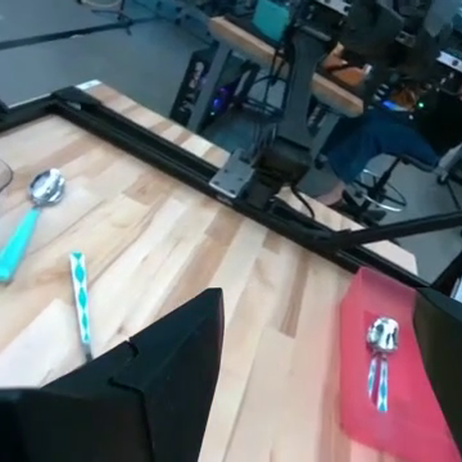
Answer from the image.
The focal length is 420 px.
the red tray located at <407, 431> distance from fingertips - 41.1cm
